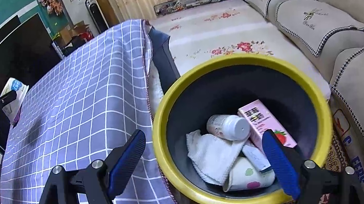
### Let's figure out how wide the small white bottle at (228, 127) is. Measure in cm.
Approximately 4.5 cm.

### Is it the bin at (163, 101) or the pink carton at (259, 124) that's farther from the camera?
I think the pink carton.

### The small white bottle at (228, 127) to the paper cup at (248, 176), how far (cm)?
It comes to 9.1 cm.

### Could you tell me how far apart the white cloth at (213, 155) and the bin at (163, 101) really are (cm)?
I get 12.2 cm.

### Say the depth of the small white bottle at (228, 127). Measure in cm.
Close to 26.0 cm.

